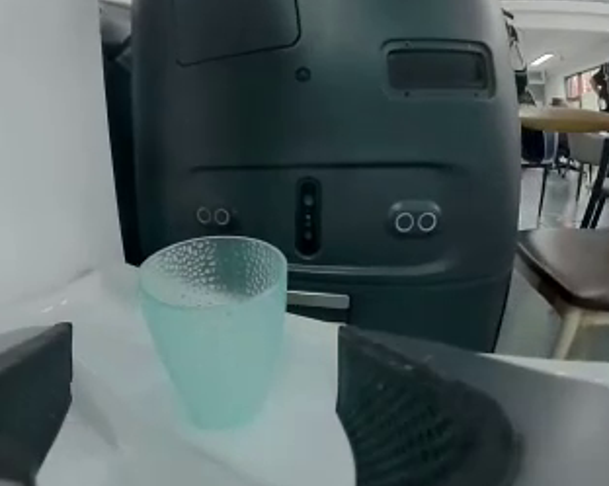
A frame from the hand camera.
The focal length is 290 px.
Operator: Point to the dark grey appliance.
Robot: (x=299, y=51)
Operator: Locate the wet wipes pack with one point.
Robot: Not in this picture
